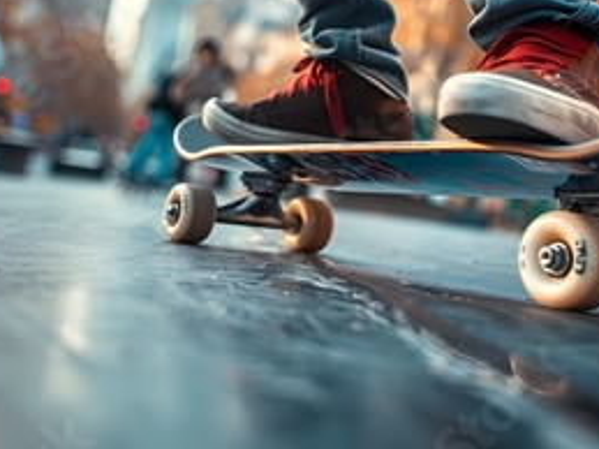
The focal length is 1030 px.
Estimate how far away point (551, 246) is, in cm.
96.9
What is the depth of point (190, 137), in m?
1.504
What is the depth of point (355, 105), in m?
1.225
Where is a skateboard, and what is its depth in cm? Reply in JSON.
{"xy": [579, 183], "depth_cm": 103.0}
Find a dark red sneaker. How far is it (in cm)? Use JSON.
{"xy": [315, 112], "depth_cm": 123.8}
